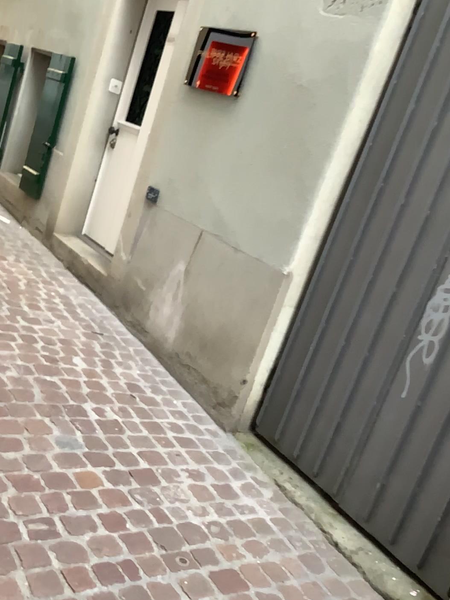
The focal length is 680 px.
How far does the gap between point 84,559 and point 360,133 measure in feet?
6.35

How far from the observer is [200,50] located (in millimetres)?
3631

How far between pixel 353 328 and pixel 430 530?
81cm

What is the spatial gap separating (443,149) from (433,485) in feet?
3.96

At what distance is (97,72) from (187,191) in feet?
5.35

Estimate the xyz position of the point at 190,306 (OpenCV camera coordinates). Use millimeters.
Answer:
(-173, 32, 3430)

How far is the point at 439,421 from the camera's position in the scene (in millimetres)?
2344

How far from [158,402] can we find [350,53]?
171 centimetres

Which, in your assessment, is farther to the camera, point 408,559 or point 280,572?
point 408,559

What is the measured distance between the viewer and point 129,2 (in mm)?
4600

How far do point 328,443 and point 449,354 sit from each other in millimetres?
646

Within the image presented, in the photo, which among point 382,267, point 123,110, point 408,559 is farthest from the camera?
point 123,110

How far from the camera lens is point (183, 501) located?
2395 millimetres

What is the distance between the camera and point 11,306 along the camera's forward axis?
140 inches

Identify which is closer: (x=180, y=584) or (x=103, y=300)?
(x=180, y=584)

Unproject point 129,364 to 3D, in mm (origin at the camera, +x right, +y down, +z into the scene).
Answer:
(-476, 320, 3405)

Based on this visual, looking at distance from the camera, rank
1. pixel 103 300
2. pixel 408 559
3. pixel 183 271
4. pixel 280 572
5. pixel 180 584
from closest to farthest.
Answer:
1. pixel 180 584
2. pixel 280 572
3. pixel 408 559
4. pixel 183 271
5. pixel 103 300

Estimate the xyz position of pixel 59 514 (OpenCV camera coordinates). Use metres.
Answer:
(-0.50, 0.65, 2.06)

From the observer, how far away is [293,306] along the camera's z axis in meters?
2.98

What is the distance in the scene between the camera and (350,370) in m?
2.71

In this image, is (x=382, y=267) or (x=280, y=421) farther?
(x=280, y=421)

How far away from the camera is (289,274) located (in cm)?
291

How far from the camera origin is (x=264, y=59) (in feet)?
10.6
